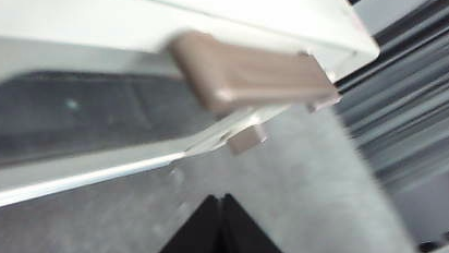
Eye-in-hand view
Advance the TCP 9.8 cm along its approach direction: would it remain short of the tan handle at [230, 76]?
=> Nope
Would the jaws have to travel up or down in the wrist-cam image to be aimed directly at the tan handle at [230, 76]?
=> Up
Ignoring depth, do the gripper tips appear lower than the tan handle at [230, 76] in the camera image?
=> Yep
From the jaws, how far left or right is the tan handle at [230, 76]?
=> 0.2 cm to the right
